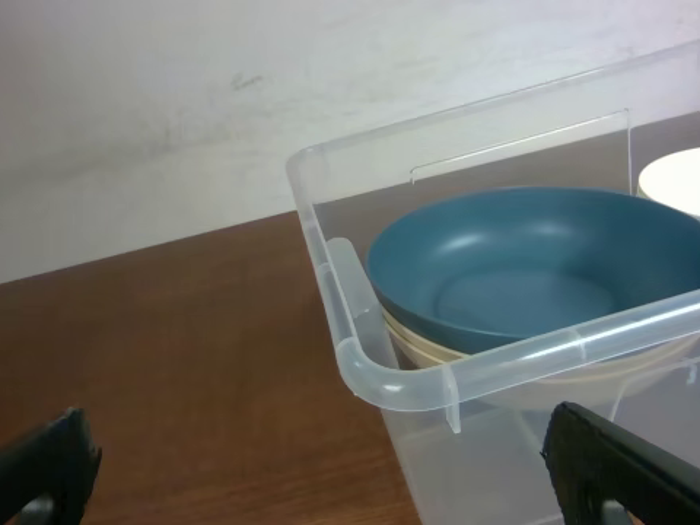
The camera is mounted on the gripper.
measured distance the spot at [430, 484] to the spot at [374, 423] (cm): 6
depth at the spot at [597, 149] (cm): 42
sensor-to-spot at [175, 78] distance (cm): 53
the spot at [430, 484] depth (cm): 26
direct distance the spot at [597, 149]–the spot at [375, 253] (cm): 23
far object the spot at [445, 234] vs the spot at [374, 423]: spot at [445, 234]
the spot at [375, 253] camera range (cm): 34
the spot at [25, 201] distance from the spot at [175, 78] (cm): 26
